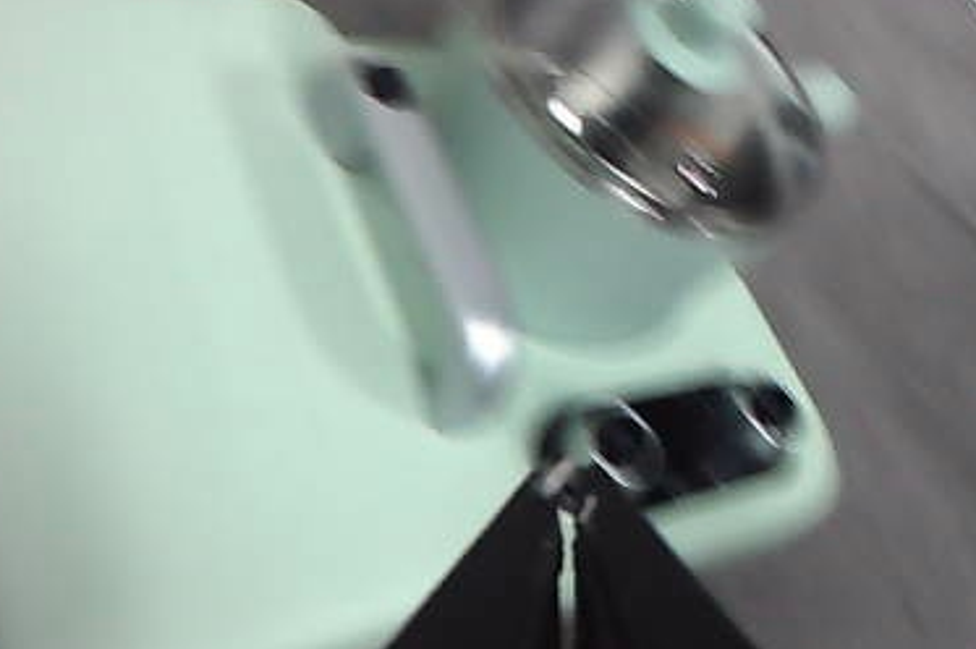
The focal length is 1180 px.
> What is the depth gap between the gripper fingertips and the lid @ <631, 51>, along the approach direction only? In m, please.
Approx. 0.337 m.
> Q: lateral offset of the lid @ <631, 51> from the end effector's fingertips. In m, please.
0.024 m to the right.
